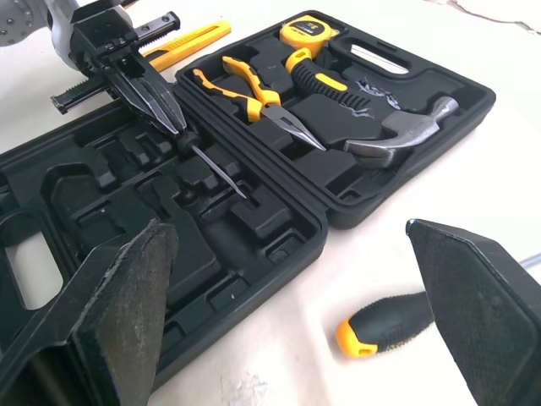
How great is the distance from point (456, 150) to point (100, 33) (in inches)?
12.13

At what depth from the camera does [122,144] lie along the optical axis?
27.9cm

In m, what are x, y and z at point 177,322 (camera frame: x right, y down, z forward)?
(-0.056, 0.071, 0.198)

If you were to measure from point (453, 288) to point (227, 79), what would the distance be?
0.971 feet

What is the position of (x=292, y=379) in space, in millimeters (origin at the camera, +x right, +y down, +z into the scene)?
(12, 97, 183)

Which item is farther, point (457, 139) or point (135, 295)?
point (457, 139)

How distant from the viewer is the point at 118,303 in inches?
2.40

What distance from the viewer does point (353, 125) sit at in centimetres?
26.4

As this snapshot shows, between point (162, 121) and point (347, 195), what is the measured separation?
6.10 inches

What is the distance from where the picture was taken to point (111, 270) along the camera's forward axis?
0.215 ft

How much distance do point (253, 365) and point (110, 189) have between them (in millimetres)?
172

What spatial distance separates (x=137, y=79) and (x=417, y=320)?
0.265m

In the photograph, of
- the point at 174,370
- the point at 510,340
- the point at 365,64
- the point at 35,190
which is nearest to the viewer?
the point at 510,340

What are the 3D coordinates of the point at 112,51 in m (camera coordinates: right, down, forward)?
(-0.128, -0.124, 0.265)

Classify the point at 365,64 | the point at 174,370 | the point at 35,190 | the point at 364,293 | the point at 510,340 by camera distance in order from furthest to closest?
the point at 365,64 → the point at 35,190 → the point at 364,293 → the point at 174,370 → the point at 510,340

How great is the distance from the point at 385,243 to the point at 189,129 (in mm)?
182

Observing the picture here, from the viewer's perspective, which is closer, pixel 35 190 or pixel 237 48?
pixel 35 190

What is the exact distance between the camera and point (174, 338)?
19.4 cm

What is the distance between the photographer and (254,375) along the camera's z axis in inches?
7.29

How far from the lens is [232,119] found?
27.7 centimetres

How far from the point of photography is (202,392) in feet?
0.597

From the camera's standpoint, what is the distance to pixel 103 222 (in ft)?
0.806

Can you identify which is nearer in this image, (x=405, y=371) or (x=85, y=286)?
(x=85, y=286)
